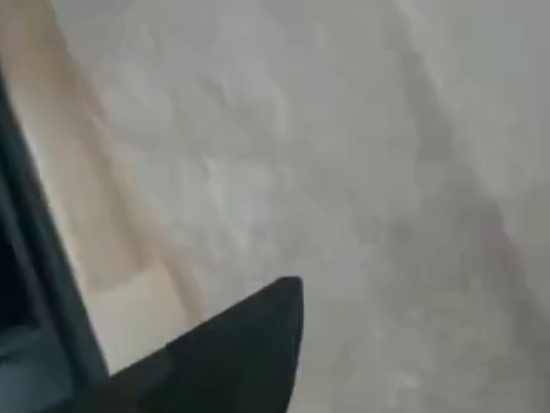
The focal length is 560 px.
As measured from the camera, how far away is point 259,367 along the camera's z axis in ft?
0.268

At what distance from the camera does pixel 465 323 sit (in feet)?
0.512

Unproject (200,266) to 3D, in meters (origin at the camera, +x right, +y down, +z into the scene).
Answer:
(-0.023, 0.020, 0.194)

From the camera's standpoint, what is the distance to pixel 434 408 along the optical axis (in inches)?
6.27

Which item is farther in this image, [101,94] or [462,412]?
[101,94]

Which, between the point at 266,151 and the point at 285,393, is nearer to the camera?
the point at 285,393

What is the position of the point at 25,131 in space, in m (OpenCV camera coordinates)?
(-0.089, -0.028, 0.226)

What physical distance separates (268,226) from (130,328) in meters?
0.061

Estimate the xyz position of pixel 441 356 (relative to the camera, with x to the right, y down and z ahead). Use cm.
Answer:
(4.9, 4.4, 15.9)

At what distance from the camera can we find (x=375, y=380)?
16.7 centimetres

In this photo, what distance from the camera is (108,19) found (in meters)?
0.212

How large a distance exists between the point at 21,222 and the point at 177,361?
0.553ft

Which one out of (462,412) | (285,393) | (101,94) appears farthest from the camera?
(101,94)

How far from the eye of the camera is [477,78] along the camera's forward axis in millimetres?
156

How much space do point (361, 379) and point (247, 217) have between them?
0.204ft

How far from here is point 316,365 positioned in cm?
17.6

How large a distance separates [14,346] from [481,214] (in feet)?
0.555

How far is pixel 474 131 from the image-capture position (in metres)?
0.156

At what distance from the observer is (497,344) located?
0.152 metres

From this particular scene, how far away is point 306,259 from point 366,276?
20 mm

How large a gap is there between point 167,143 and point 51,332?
7.8 cm

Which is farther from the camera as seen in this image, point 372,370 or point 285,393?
point 372,370

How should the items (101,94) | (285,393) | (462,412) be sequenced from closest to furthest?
(285,393), (462,412), (101,94)
